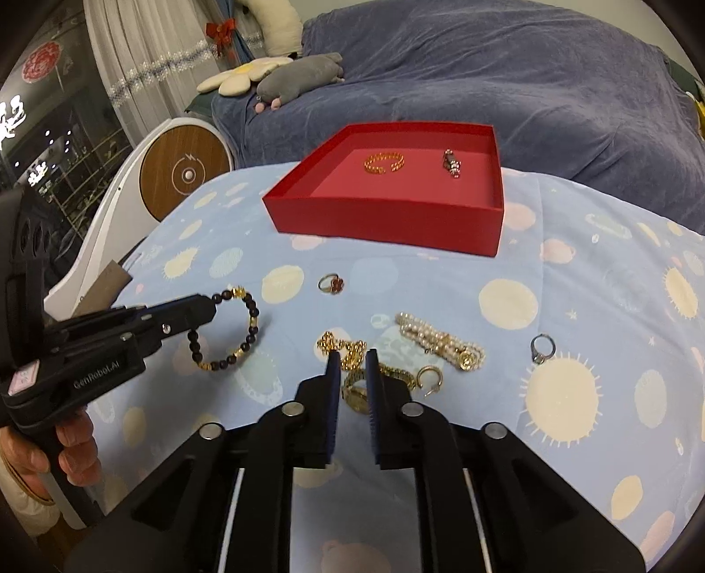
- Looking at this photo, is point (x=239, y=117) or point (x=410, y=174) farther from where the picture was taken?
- Point (x=239, y=117).
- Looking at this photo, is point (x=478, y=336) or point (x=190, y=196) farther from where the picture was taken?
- Point (x=190, y=196).
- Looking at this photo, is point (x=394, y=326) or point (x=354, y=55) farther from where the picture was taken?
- Point (x=354, y=55).
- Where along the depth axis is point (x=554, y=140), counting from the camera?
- 50.7 centimetres.
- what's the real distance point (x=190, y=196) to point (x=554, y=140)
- 94.3 centimetres.
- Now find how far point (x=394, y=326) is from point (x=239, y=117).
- 123.3 centimetres.
